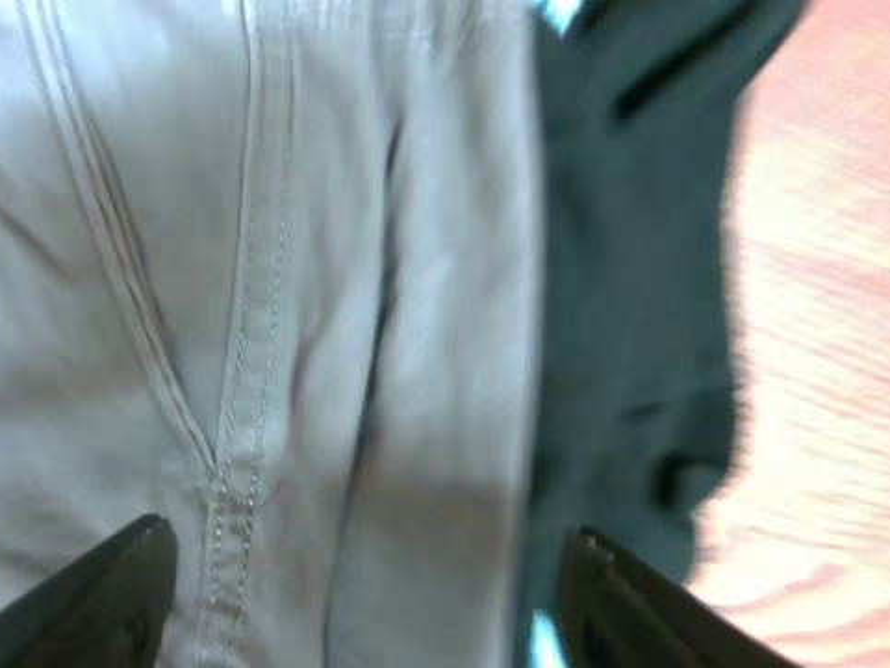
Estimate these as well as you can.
**Question:** how far left-right is the beige garment at <160, 234> relative to the hand
Reply in plain English.
**Answer:** About 4.4cm left, I think.

**Question:** How much further along its pointing direction must the tool tip go to reach the level of the black garment at <651, 65>? Reply in plain English.
**Answer:** 9.4cm.

**Question:** How far should the hand move laterally to line up with the black garment at <651, 65>? Reply in plain English.
**Answer:** That's 7.1cm right.

